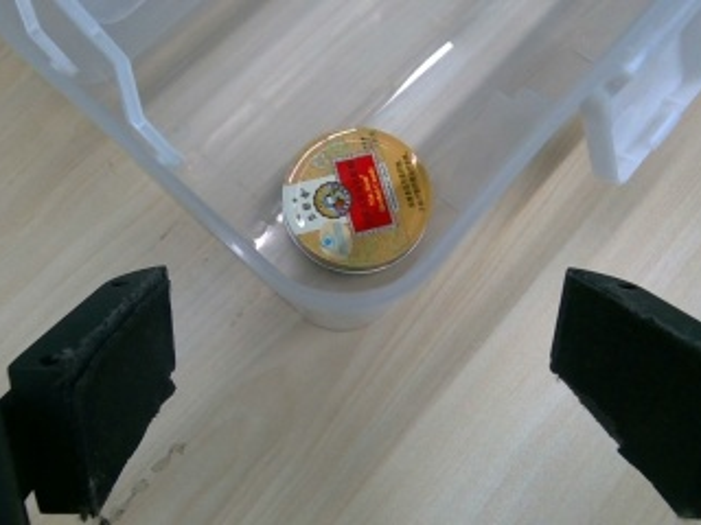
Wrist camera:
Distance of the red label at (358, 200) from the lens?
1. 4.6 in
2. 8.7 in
2
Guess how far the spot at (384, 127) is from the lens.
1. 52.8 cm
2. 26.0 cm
2
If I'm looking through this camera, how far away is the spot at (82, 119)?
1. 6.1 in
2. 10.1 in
2
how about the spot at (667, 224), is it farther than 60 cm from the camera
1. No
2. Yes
1
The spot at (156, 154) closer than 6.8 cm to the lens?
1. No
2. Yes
1
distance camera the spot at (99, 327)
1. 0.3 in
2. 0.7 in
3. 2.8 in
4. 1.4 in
3
